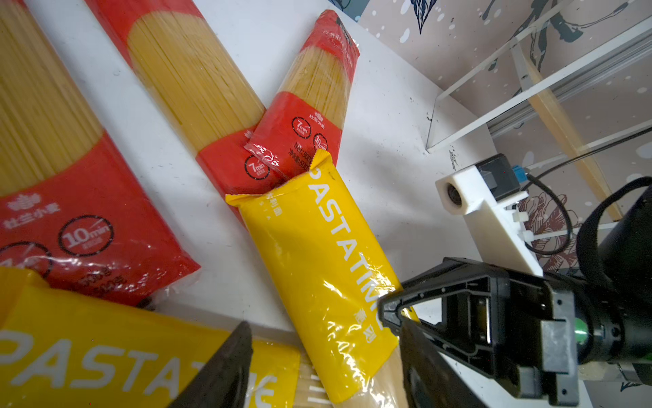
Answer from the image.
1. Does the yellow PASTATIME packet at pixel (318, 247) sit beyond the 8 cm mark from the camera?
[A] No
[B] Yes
B
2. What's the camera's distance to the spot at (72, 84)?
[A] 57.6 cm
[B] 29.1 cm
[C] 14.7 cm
C
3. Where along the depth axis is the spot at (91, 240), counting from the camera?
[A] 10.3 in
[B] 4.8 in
B
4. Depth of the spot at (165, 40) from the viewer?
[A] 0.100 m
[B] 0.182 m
B
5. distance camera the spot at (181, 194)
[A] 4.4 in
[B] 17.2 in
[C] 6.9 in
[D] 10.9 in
C
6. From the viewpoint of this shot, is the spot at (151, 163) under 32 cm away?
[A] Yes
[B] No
A
